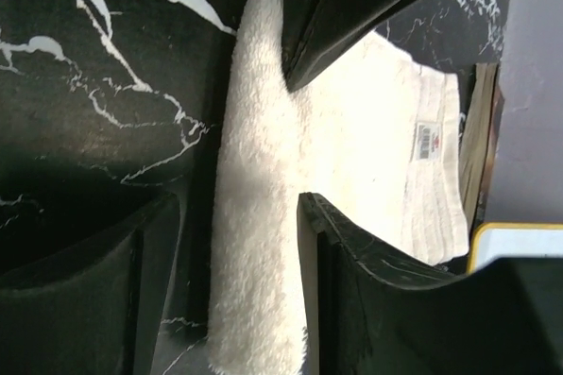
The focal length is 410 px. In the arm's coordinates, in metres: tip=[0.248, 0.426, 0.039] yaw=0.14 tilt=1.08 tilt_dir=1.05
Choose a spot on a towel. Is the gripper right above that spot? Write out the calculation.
Towel: pixel (350, 139)
Where the gripper would land: (214, 195)
Offset right in the picture ~ 0.096 m
Offset up in the picture ~ 0.017 m
Picture right, in the arm's axes = (cos(yaw), sin(yaw)) = (cos(0.14), sin(0.14)) = (0.990, 0.140)
Picture up, in the arm's axes = (-sin(yaw), cos(yaw)) = (-0.140, 0.990)
Move = offset right * picture right + offset up * picture up = 0.096 * (0.990, 0.140) + 0.017 * (-0.140, 0.990) = (0.093, 0.030) m
New position = tip + move = (0.248, 0.426) + (0.093, 0.030) = (0.341, 0.456) m
Length of the move = sqrt(0.093**2 + 0.030**2) = 0.098 m
Lined up (within 0.02 m)? 0.098 >= 0.02, so no
